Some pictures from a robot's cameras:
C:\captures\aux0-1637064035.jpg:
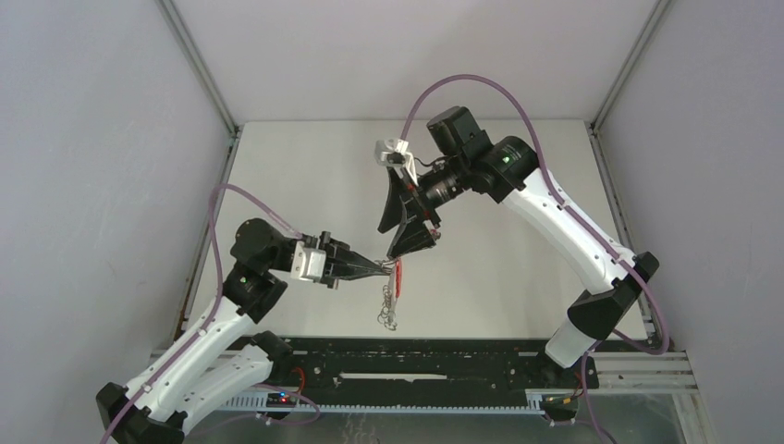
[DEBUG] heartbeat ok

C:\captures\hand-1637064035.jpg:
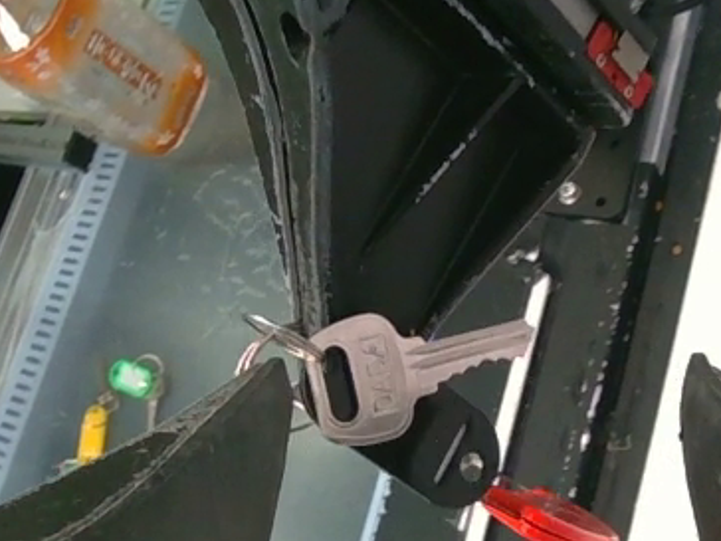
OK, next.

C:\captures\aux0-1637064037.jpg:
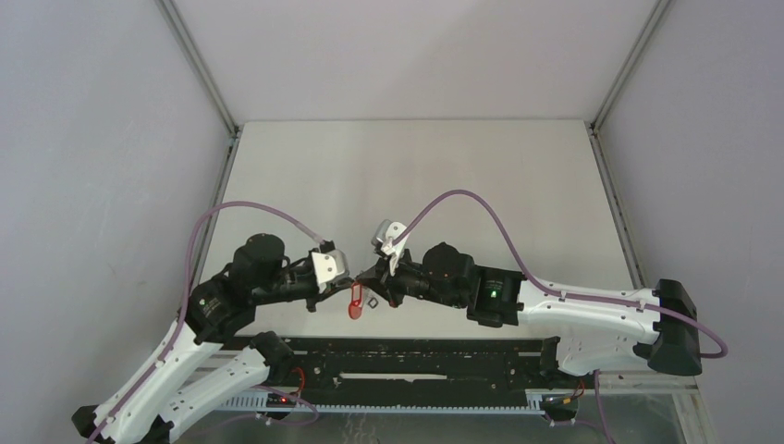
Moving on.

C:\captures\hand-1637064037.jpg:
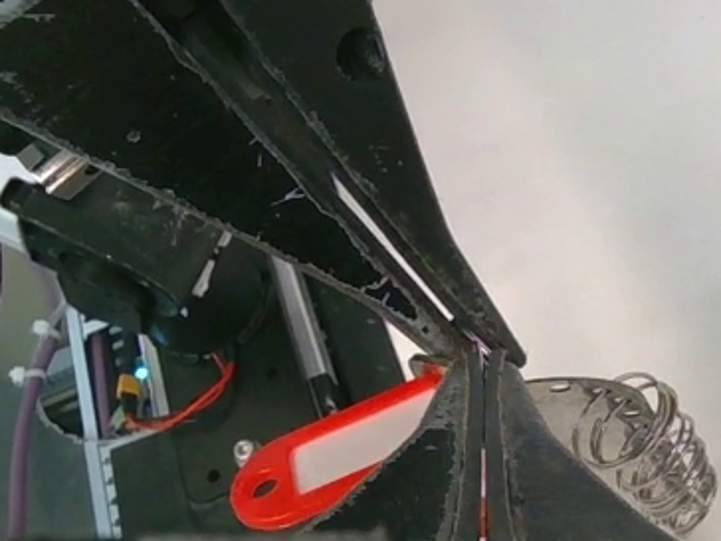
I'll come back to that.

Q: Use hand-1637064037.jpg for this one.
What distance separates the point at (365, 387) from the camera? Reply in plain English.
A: The camera depth at the point at (365, 387) is 444 mm.
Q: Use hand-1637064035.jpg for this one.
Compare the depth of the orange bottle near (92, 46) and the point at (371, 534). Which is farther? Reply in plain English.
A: Of the two, the orange bottle near (92, 46) and the point at (371, 534), the farther is the orange bottle near (92, 46).
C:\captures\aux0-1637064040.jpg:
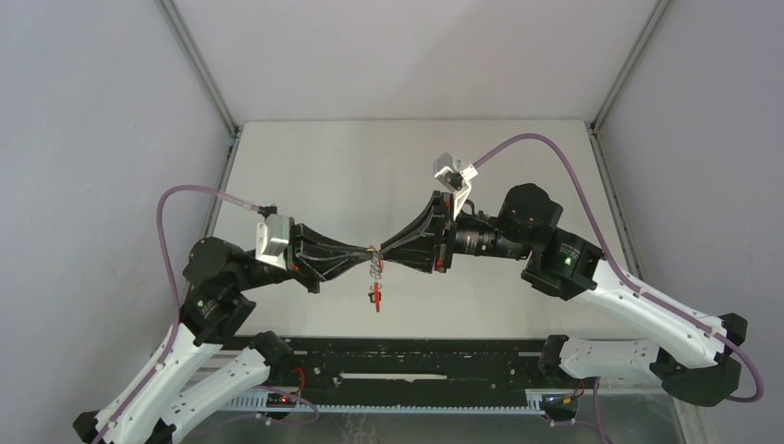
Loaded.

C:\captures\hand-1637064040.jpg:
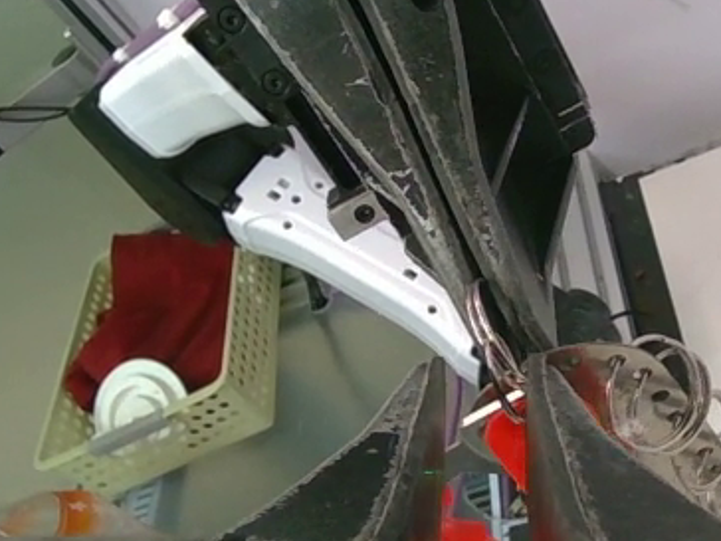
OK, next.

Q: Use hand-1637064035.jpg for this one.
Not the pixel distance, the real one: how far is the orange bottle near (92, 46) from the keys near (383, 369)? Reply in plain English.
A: The distance separating the orange bottle near (92, 46) and the keys near (383, 369) is roughly 539 mm.
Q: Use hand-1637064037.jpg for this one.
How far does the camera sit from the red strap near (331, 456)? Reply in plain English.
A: The range from the camera to the red strap near (331, 456) is 157 mm.
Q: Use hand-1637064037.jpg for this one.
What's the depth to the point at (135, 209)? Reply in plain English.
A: The camera's distance to the point at (135, 209) comes out to 352 mm.
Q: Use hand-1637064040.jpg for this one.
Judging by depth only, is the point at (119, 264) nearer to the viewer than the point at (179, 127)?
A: No
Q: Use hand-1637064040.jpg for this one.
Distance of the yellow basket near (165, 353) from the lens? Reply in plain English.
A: The yellow basket near (165, 353) has a depth from the camera of 869 mm.
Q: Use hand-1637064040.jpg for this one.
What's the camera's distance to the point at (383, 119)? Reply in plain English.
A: Measured from the camera, the point at (383, 119) is 181 mm away.
